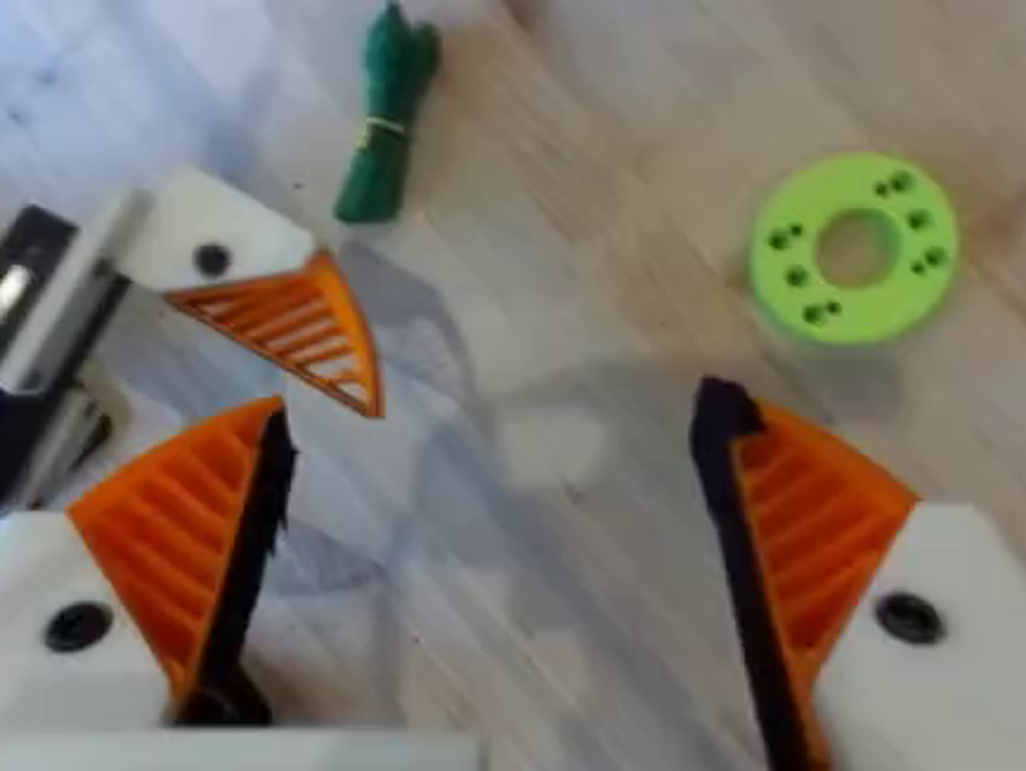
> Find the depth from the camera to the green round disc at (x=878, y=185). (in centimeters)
39.3 cm
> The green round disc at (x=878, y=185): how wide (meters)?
0.089 m
